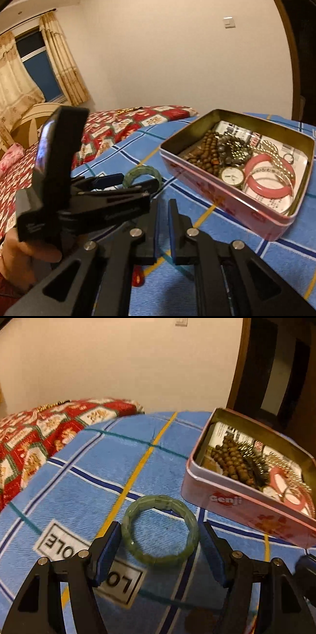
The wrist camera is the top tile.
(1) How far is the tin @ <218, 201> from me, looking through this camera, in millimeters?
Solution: about 150 millimeters
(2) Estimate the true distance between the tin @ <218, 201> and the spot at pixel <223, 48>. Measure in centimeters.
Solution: about 122.5 centimeters
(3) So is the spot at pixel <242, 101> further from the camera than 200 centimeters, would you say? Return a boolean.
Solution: false
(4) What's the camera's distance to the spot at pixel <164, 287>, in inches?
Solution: about 3.9 inches
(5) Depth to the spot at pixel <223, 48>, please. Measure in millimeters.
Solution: about 843 millimeters
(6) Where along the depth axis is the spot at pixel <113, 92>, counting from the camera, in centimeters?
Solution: about 216.1 centimeters
